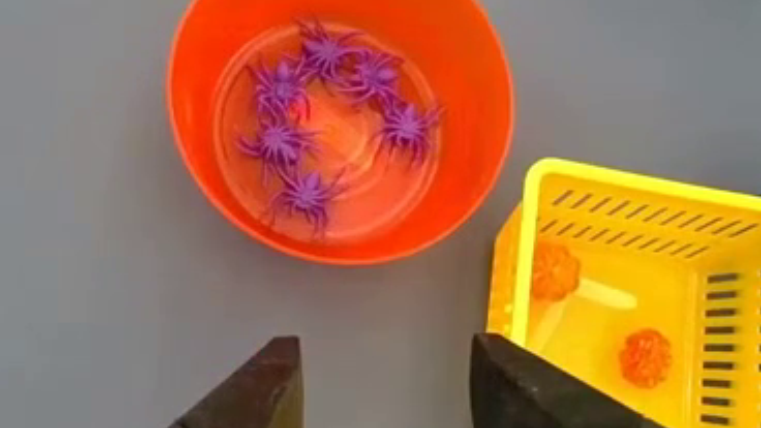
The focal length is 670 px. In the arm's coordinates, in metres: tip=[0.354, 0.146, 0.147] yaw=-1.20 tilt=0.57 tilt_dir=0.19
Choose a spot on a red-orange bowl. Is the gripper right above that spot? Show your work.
Red-orange bowl: at (340, 94)
Going straight down, the gripper lands at: (303, 392)
Offset right in the picture ≈ 0.013 m
Offset up in the picture ≈ 0.116 m
Picture right, in the arm's axes = (cos(yaw), sin(yaw)) = (cos(-1.20), sin(-1.20)) = (0.362, -0.932)
Picture up, in the arm's axes = (-sin(yaw), cos(yaw)) = (0.932, 0.362)
Move = offset right · picture right + offset up · picture up = 0.013 · (0.362, -0.932) + 0.116 · (0.932, 0.362) = (0.113, 0.030) m
Target = tip + move = (0.354, 0.146) + (0.113, 0.030) = (0.467, 0.176) m
Length of the move = √(0.113² + 0.030²) = 0.117 m
Lined up (within 0.02 m)? 0.117 ≥ 0.02, so no
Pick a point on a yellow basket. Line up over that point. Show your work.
Yellow basket: at (662, 290)
Going straight down, the gripper lands at: (303, 392)
Offset right in the picture ≈ 0.148 m
Offset up in the picture ≈ 0.041 m
Picture right, in the arm's axes = (cos(yaw), sin(yaw)) = (cos(-1.20), sin(-1.20)) = (0.362, -0.932)
Picture up, in the arm's axes = (-sin(yaw), cos(yaw)) = (0.932, 0.362)
Move = offset right · picture right + offset up · picture up = 0.148 · (0.362, -0.932) + 0.041 · (0.932, 0.362) = (0.092, -0.123) m
Target = tip + move = (0.354, 0.146) + (0.092, -0.123) = (0.446, 0.023) m
Length of the move = √(0.092² + (-0.123)²) = 0.154 m
Lined up already (within 0.02 m)? 0.154 ≥ 0.02, so no
